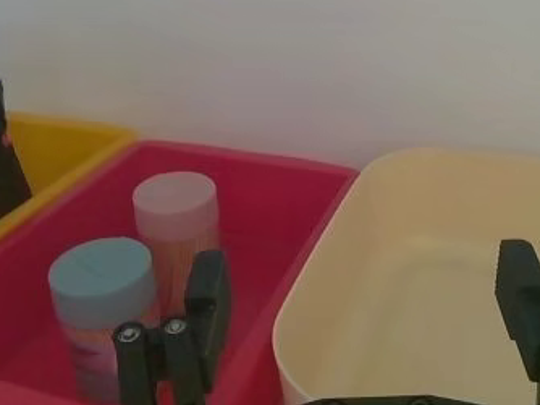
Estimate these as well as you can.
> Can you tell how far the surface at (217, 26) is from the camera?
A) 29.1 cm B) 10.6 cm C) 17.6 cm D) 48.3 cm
D
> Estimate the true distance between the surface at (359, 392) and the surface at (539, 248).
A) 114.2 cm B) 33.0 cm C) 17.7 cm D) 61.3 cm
C
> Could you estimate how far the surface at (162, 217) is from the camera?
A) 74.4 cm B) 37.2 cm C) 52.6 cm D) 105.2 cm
B
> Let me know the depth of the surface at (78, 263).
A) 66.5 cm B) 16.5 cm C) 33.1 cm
C
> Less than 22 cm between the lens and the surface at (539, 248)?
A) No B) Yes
A
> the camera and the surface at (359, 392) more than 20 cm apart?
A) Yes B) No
A
